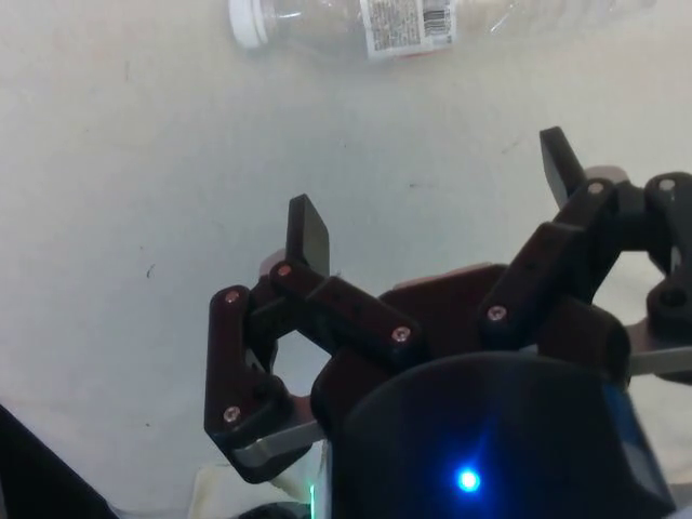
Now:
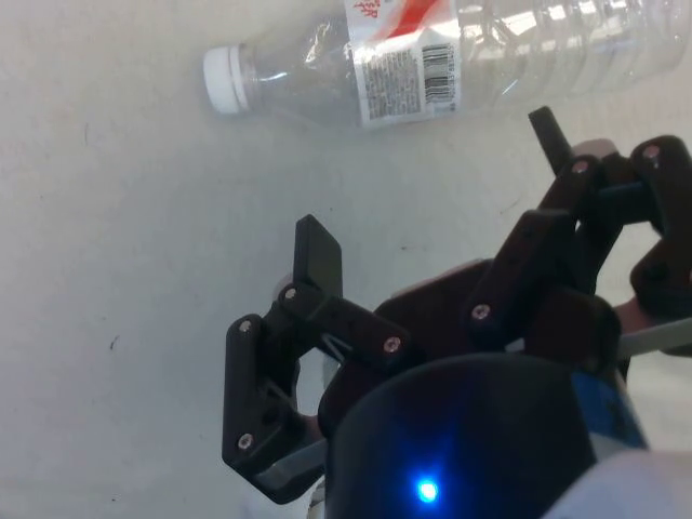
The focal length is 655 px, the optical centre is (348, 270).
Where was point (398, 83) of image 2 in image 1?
[399, 16]
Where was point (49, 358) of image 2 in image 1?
[91, 283]
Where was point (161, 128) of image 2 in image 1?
[192, 65]
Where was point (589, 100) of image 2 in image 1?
[583, 42]
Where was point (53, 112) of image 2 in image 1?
[98, 50]
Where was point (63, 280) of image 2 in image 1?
[104, 209]
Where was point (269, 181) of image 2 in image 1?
[288, 117]
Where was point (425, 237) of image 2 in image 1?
[431, 174]
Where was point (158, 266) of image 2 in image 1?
[188, 198]
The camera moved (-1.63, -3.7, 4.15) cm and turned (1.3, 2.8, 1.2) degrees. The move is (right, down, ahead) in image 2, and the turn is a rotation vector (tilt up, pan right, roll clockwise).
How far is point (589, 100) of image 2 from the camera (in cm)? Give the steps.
Same point in image 1: (583, 42)
Lens distortion: small
Without the rotation = (583, 42) rotated by (-1.3, -2.8, -1.2) degrees = (541, 58)
Parallax in x = 541 - 589 = -48 px
Pixels from centre = 541 - 348 = 193 px
Depth = (focal length × move right - pixels from centre × move ahead) / parallax = (655 × (-1.63) - 193 × 4.15) / (-48) = (-1067.65 - 800.95) / (-48) = -1868.6 / (-48) = 38.9 cm
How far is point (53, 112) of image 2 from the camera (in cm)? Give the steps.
Same point in image 1: (98, 50)
Lens distortion: small
Without the rotation = (98, 50) rotated by (-1.3, -2.8, -1.2) degrees = (58, 68)
Parallax in y = 68 - 112 = -44 px
Pixels from centre = 68 - 270 = -202 px
Depth = (focal length × move down - pixels from centre × move ahead) / parallax = (655 × (-3.7) - (-202) × 4.15) / (-44) = (-2423.5 - (-838.3)) / (-44) = -1585.2 / (-44) = 36.0 cm
